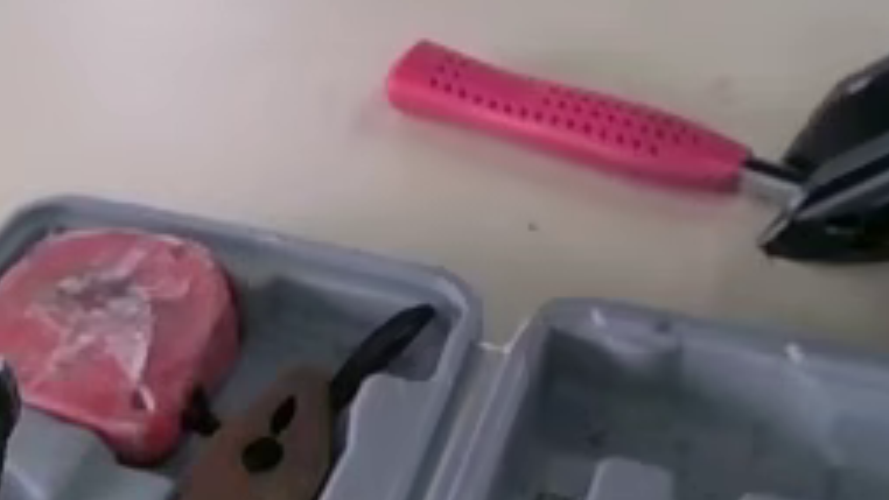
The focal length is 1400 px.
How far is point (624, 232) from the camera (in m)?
0.349
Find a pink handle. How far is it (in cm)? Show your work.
Position in the image: (621, 138)
Opposite edges: (393, 70), (739, 172)
Span in pixels = √((739 − 393)² + (172 − 70)²) = 361 px
Real span ≈ 9.9 cm
Distance = focal length × real span ÷ span in pixels = 1400 × 9.9 ÷ 361 = 38.4 cm
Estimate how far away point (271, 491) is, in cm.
27.5
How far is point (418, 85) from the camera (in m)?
0.387
